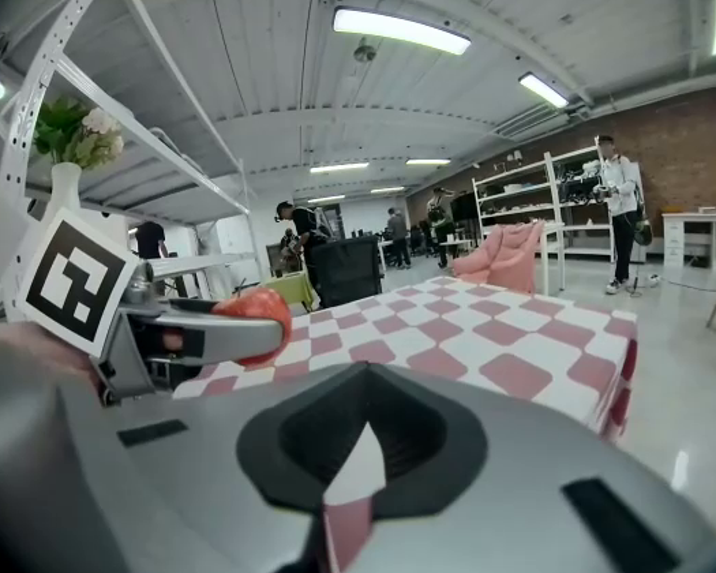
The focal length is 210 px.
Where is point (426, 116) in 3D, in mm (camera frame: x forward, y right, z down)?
(2597, 1078, -2764)

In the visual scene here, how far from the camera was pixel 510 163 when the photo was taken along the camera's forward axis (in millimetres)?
3309

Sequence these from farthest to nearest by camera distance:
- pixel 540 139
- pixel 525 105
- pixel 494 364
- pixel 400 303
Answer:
pixel 540 139
pixel 525 105
pixel 400 303
pixel 494 364

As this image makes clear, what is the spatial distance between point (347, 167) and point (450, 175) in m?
2.99

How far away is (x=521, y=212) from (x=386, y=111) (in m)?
3.35

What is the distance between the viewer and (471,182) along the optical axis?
437.5 cm

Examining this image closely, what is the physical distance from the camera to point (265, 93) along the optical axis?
168.0cm

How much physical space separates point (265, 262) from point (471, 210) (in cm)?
524.2

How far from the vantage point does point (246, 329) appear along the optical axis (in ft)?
0.48

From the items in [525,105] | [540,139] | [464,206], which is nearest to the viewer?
[525,105]

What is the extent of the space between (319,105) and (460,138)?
3.12 meters

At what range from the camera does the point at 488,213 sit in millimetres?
4111

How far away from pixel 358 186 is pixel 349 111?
2.42m

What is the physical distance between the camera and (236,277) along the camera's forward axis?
5059 millimetres

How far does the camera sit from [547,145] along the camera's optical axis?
2567 millimetres

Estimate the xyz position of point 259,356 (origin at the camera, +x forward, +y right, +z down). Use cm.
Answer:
(16.2, -8.2, 5.9)

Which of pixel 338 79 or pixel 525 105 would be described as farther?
pixel 525 105

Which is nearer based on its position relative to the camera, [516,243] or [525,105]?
[516,243]

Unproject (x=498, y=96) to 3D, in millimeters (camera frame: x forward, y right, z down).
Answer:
(1969, 2132, -2908)

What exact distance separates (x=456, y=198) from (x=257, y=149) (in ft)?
15.09

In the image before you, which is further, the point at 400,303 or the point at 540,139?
the point at 540,139

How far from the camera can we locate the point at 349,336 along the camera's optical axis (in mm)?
440

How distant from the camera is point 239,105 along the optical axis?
175.9cm
